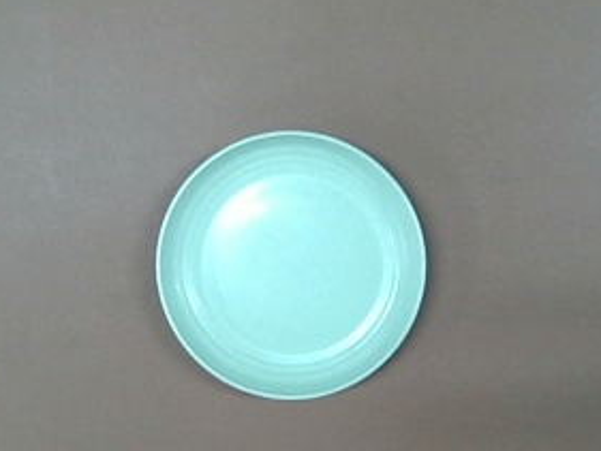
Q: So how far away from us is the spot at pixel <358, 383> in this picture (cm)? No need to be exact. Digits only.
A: 64
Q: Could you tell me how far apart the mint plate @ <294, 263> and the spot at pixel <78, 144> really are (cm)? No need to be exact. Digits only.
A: 19
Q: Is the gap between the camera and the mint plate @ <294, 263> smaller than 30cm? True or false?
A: False.
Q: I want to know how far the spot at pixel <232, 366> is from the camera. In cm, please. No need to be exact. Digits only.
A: 62
